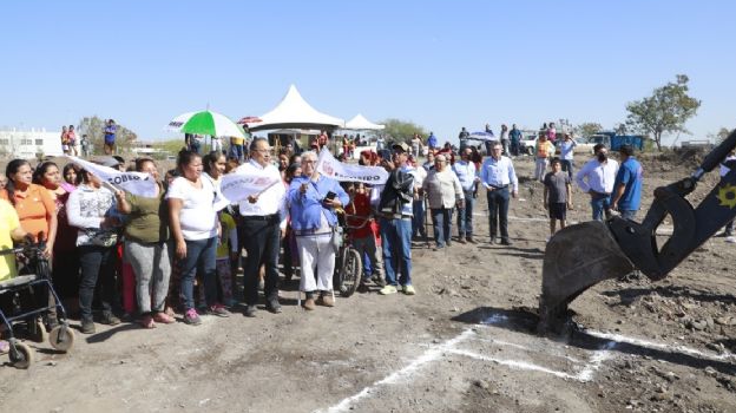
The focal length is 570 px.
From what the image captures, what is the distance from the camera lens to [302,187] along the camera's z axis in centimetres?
664

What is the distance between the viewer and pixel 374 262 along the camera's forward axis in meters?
7.87

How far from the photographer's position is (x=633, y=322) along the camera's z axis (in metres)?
6.49

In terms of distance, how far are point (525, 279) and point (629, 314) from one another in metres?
2.01

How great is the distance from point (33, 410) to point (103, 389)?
0.51m

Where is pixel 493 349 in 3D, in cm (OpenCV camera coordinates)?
(124, 141, 559)

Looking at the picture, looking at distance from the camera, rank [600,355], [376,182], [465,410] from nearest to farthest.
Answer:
1. [465,410]
2. [600,355]
3. [376,182]

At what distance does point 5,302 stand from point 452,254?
6903 millimetres

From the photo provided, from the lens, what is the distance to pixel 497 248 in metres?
11.0

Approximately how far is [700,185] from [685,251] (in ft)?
66.6

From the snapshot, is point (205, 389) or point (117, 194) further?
point (117, 194)

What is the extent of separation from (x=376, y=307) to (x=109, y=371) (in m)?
3.12

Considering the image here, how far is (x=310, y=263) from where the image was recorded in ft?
22.5

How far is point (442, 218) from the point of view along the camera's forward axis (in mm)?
10848

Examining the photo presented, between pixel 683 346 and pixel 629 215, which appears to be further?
pixel 629 215

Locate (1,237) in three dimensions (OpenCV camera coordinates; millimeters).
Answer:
(-3467, 296, 5346)

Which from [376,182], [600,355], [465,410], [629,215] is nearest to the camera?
[465,410]

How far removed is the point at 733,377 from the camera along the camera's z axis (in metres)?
5.13

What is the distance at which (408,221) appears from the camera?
25.0 feet

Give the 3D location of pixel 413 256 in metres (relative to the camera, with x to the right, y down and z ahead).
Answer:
(0.80, 0.89, 10.00)

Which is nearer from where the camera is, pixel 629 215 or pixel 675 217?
pixel 675 217

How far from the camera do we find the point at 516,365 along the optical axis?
17.1ft

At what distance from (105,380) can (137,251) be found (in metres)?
1.41
